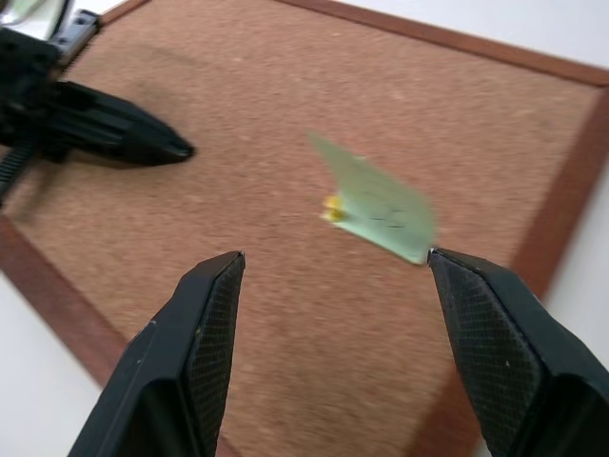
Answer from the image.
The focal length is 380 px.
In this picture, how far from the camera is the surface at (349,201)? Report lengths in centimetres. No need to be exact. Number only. 18
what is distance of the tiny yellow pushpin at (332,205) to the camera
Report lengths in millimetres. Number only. 173
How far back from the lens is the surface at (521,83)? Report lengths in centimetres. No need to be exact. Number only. 23
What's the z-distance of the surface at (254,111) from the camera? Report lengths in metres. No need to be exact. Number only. 0.24
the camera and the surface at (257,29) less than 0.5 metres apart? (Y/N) Y.
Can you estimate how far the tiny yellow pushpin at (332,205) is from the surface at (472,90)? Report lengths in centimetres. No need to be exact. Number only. 13
